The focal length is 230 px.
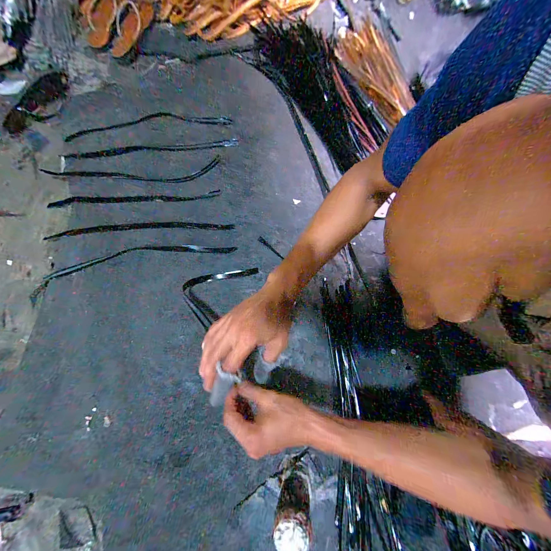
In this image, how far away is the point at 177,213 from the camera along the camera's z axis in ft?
1.99

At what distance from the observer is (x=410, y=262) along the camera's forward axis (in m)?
0.43

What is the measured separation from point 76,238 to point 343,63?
88.3 centimetres

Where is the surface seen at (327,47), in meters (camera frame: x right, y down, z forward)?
(0.153, -0.670, 0.681)

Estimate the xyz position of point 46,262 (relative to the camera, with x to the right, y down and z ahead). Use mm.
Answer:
(-602, -35, 609)

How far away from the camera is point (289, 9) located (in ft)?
2.27

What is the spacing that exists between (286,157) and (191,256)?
378 mm

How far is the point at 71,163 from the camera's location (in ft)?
2.07

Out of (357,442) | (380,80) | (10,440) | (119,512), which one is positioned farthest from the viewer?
(380,80)

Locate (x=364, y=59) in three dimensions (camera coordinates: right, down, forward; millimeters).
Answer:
(260, -630, 677)

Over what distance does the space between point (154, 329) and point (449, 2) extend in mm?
1256

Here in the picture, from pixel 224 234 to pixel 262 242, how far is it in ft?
0.34

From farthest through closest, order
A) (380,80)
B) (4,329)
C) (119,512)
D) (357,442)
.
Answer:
(380,80) > (4,329) > (119,512) > (357,442)

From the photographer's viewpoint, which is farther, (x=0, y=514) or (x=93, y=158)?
(x=93, y=158)

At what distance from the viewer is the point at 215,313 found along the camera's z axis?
1.826 ft

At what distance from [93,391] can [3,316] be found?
32.9cm

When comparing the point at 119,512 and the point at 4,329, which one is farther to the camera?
the point at 4,329

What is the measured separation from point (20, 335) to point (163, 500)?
0.53m

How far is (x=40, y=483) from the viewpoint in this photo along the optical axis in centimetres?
48.0

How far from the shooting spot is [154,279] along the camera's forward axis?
0.58 meters

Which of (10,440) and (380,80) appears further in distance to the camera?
(380,80)

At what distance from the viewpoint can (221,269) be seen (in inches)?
22.96

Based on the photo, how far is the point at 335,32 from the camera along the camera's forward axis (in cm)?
74.8
